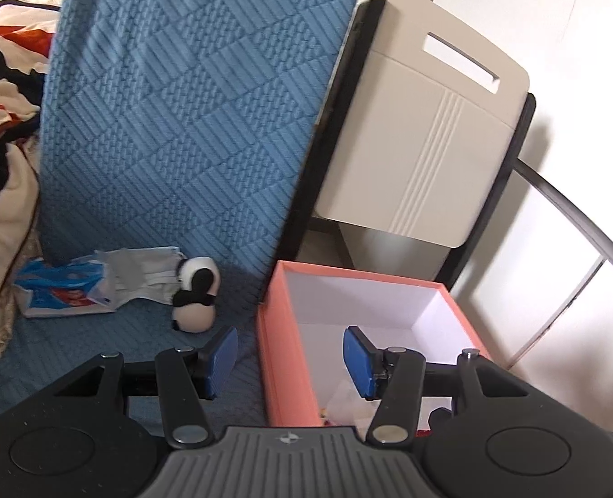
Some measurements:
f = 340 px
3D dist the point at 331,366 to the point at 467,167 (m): 0.38
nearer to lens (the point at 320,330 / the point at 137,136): point at 137,136
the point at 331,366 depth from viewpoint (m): 0.49
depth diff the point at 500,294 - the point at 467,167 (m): 0.12
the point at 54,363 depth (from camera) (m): 0.32
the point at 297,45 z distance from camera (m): 0.34
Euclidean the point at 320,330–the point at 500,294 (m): 0.38
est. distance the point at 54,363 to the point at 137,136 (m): 0.30
